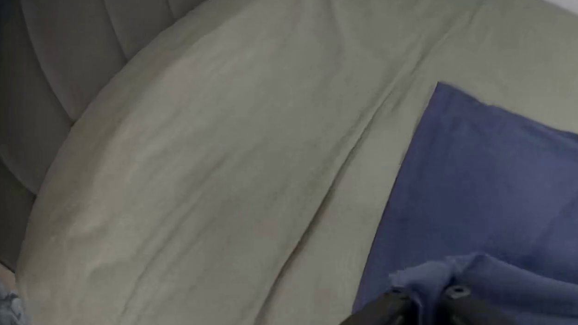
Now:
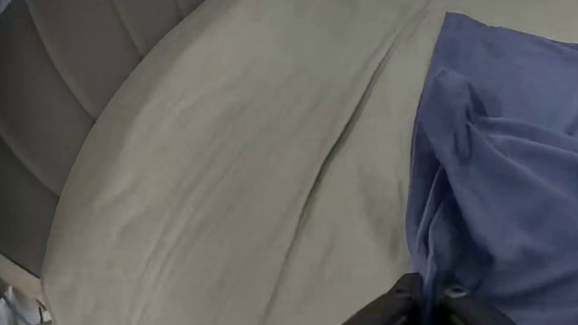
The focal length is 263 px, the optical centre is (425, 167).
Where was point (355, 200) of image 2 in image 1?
[313, 309]
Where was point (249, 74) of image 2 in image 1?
[221, 127]
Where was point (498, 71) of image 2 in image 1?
[480, 168]
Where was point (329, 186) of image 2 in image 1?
[289, 289]
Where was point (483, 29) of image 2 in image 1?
[473, 106]
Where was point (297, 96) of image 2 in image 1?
[265, 171]
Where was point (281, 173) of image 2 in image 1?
[243, 263]
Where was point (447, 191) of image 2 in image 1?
hidden
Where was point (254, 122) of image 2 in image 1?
[220, 194]
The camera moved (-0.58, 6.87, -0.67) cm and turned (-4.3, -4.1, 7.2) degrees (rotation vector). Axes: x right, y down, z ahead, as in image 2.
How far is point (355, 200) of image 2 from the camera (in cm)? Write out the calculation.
Same point in image 1: (313, 309)
Lens distortion: too large to triangulate
Depth by eye ≈ 16.5 cm
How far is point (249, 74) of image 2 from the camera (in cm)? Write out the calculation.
Same point in image 1: (221, 127)
Lens distortion: too large to triangulate
Depth by eye ≈ 23.3 cm
